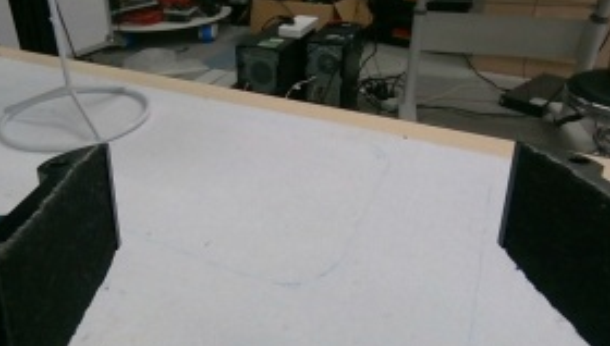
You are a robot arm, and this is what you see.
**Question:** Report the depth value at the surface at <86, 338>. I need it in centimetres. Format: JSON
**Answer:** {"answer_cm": 21.7}

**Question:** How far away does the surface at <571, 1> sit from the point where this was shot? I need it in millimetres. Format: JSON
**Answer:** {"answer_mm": 2189}

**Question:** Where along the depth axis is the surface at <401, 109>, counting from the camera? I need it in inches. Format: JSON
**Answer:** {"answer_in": 75.1}

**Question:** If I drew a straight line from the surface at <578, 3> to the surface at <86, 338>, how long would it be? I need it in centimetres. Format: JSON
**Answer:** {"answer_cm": 250.2}

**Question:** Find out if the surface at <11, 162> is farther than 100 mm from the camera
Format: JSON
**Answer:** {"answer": true}

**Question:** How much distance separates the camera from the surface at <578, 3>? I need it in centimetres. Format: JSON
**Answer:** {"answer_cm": 218.0}

